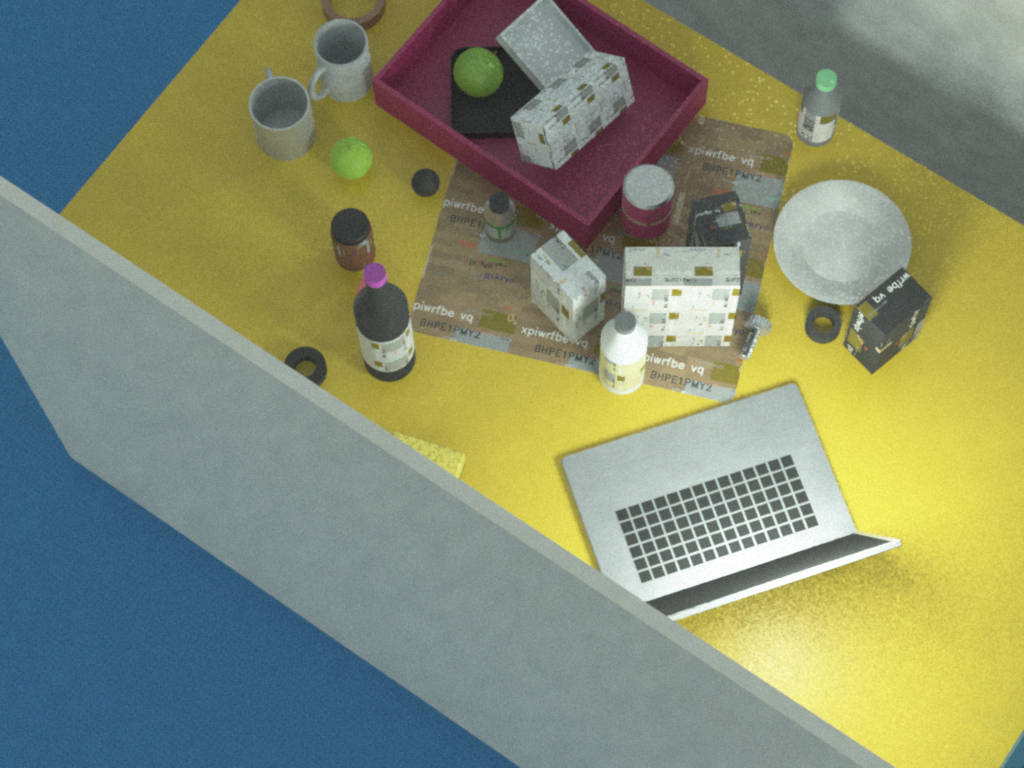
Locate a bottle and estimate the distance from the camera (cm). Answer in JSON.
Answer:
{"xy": [500, 218], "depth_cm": 334.9}

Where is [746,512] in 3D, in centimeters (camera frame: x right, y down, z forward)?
(32.9, 18.0, 324.5)

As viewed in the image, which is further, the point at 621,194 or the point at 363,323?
the point at 621,194

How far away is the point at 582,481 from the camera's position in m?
3.267

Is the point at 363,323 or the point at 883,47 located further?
the point at 883,47

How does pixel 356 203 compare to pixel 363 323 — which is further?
pixel 356 203

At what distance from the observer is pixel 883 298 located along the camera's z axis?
126.57 inches

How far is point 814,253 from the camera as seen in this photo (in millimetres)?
3398

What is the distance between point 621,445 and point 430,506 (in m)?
0.587

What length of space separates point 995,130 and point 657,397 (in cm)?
74.3

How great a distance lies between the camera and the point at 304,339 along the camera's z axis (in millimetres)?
3366

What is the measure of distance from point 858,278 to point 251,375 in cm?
103.3

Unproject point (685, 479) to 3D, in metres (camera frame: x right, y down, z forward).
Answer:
(0.245, 0.135, 3.265)

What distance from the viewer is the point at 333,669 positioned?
3.900m

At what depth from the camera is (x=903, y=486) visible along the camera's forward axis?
3269mm

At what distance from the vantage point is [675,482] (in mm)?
3264

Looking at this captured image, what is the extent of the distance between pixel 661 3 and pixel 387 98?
2.261 feet

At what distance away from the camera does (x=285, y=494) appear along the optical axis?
3.207m
